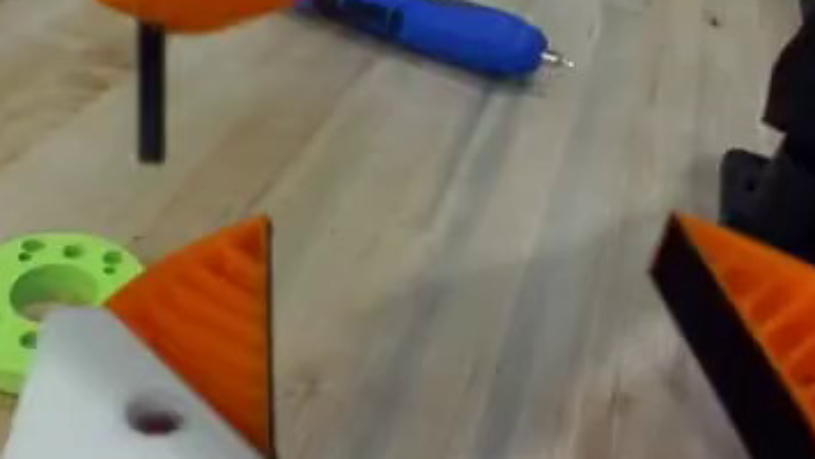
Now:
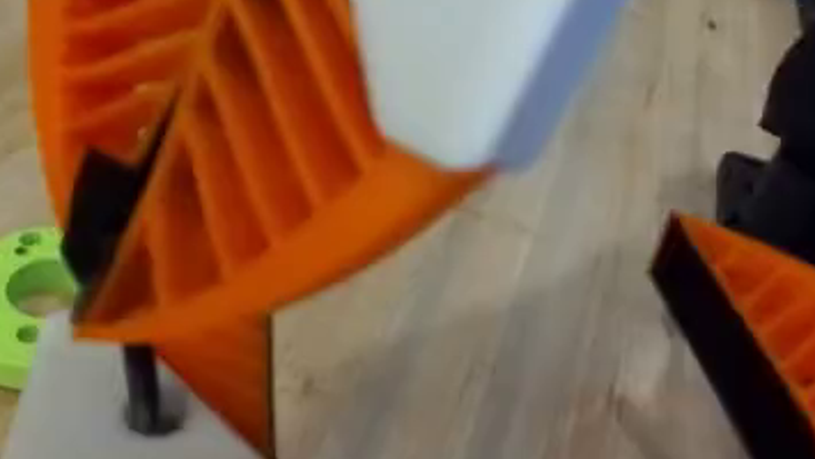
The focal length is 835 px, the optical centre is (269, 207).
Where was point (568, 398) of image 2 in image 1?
[571, 398]
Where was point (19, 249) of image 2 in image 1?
[22, 255]
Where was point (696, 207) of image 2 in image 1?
[698, 206]
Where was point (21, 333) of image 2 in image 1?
[24, 339]
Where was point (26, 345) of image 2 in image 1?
[28, 350]
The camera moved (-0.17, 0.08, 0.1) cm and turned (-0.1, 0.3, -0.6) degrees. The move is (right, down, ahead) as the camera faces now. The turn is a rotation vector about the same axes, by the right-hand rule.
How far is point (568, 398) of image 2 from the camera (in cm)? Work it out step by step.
In image 1: (571, 398)
Lens distortion: small
With the camera's turn undone = (571, 398) rotated by (0.1, -0.3, 0.6) degrees = (564, 399)
Disparity in x = 564 - 568 = -4 px, too small to triangulate
Estimated depth ~ 37.9 cm
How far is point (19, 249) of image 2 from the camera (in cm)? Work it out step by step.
In image 1: (22, 255)
Lens distortion: small
With the camera's turn undone = (22, 255) rotated by (0.1, -0.3, 0.6) degrees = (17, 251)
Disparity in x = 17 - 19 = -2 px, too small to triangulate
Estimated depth ~ 38.6 cm
